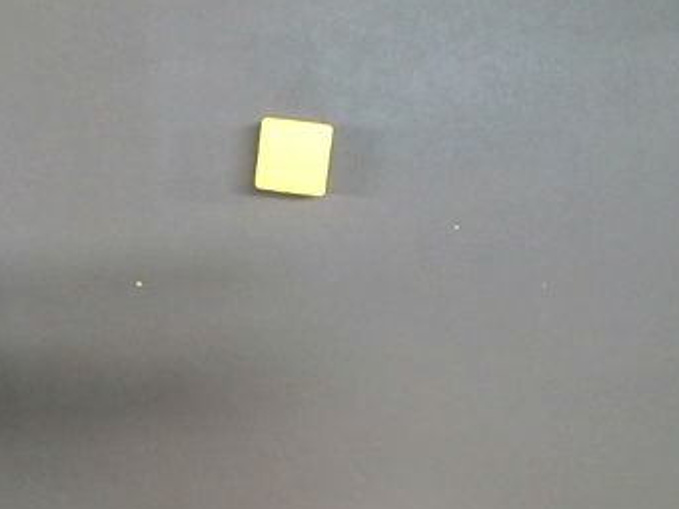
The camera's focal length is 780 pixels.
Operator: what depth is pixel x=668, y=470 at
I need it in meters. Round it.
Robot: Its depth is about 0.64 meters.
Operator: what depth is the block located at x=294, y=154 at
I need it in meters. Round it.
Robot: Its depth is about 0.54 meters.
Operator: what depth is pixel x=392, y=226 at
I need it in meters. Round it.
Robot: Its depth is about 0.60 meters.
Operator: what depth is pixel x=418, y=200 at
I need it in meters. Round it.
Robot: Its depth is about 0.60 meters.
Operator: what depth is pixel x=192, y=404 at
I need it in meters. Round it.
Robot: Its depth is about 0.61 meters.
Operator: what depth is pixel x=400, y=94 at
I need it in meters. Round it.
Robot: Its depth is about 0.58 meters.
